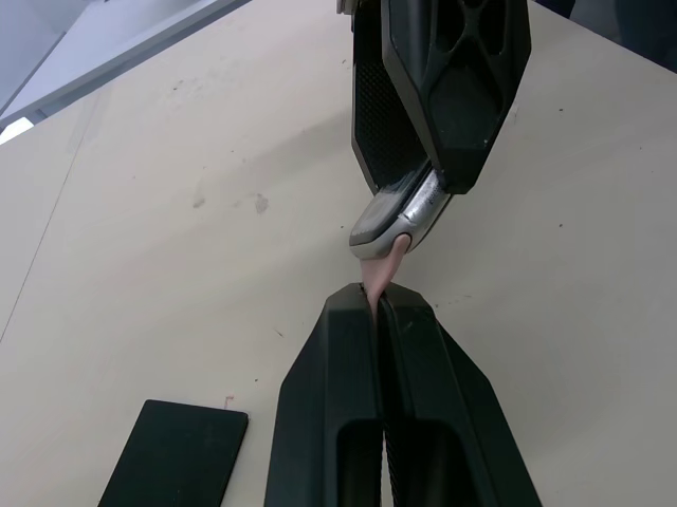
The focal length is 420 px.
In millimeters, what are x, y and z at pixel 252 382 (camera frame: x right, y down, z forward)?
(-43, 64, 205)

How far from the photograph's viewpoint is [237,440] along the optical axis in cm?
18.6

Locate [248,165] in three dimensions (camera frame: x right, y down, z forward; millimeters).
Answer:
(-73, -72, 337)

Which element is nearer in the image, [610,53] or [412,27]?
[412,27]

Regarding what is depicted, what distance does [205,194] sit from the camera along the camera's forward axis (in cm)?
33.7

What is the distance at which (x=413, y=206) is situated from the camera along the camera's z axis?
0.085m

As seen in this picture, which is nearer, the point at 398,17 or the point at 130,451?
the point at 398,17

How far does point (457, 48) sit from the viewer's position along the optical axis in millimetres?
83

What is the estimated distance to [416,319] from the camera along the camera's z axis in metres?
0.073

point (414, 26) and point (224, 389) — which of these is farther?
point (224, 389)

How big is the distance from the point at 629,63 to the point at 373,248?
255 mm

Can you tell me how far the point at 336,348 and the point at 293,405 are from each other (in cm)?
1.1

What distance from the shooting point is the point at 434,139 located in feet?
0.270

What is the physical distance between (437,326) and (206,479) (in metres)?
0.156

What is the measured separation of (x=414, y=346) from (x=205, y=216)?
10.98 inches

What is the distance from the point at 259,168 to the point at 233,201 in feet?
0.113

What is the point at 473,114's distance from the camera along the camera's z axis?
3.36 inches

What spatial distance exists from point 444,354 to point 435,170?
0.039 meters

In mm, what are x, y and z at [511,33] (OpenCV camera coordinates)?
(37, -47, 87)

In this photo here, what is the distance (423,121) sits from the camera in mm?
83

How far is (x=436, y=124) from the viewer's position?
0.082 metres
